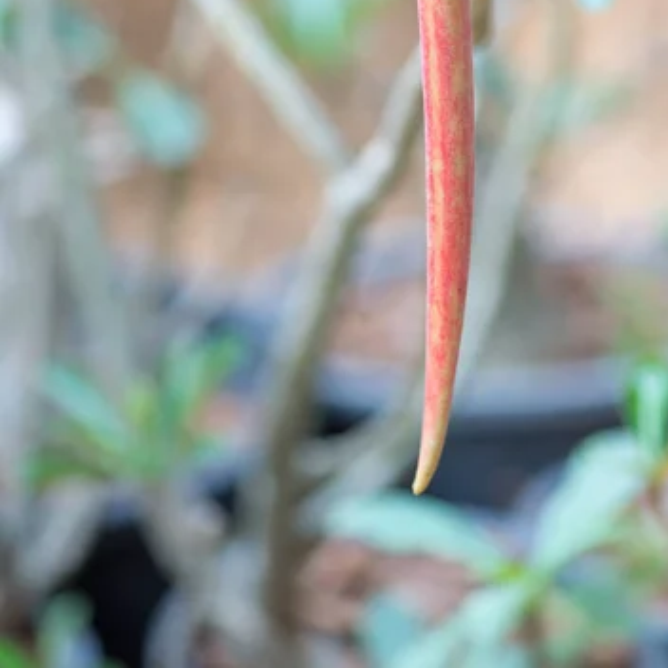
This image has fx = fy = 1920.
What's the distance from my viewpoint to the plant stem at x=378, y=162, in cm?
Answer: 47.4 cm
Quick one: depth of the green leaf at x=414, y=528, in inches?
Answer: 20.1 in
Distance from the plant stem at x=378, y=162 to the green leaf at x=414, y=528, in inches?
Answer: 4.2 in
